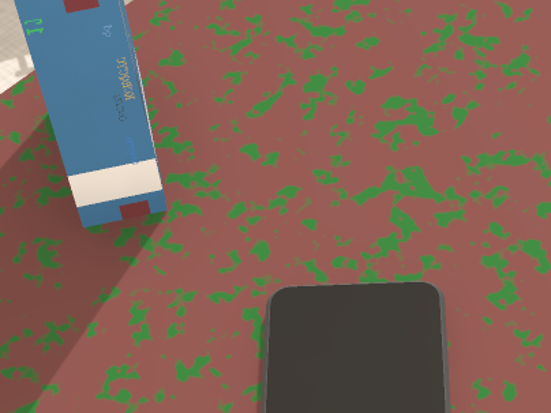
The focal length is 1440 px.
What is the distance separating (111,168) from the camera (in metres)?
0.600

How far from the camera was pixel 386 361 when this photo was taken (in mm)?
549

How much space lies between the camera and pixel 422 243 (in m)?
0.599

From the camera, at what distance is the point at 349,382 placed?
1.787 feet

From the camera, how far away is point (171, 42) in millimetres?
700

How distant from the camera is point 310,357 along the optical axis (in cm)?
55.4

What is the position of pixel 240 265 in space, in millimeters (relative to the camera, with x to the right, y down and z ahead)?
(-15, 24, 601)

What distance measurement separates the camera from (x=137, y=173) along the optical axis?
60.6 centimetres

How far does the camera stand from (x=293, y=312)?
22.44 inches

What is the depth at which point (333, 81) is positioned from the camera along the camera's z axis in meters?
0.671
